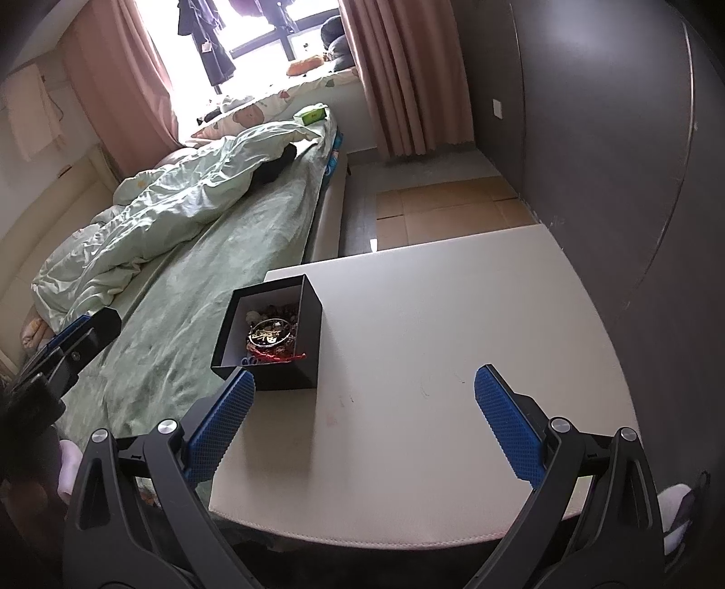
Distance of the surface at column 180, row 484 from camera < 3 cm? no
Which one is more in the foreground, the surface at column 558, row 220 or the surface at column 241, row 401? the surface at column 241, row 401
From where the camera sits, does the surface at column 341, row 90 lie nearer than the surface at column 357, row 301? no
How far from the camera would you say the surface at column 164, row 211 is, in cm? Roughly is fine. about 61 cm
